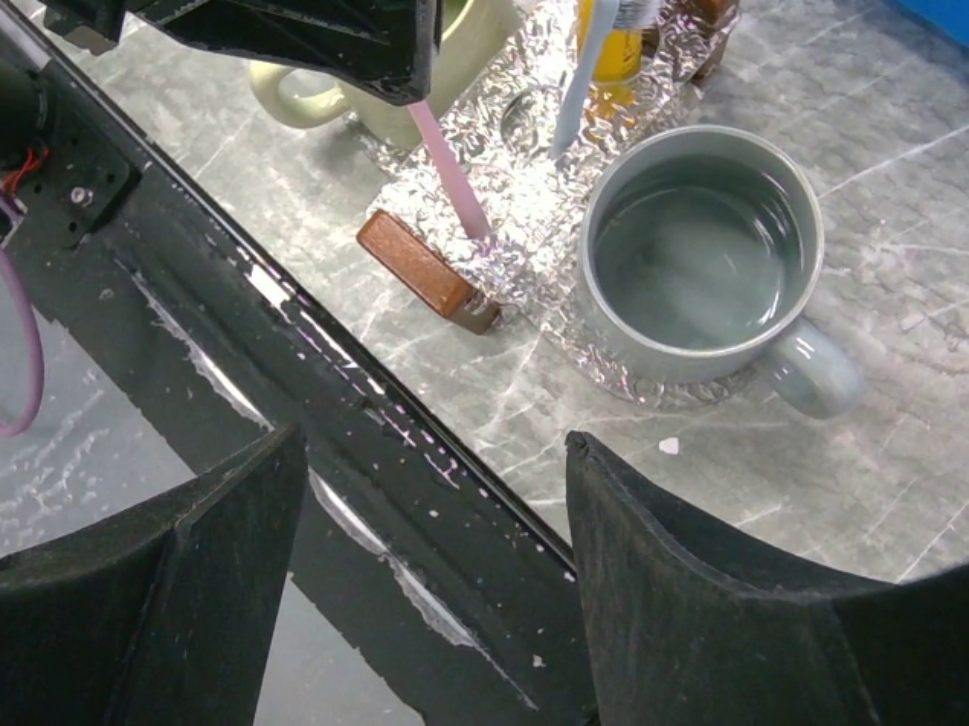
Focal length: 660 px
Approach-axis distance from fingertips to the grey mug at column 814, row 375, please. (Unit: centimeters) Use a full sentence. Along the gripper's pointing direction, the grey mug at column 814, row 375 lies ahead of the fingertips by 7.4 cm.
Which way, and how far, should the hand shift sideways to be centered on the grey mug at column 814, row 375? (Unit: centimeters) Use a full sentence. Measured sideways from the fingers, the position of the grey mug at column 814, row 375 is 14.1 cm to the right.
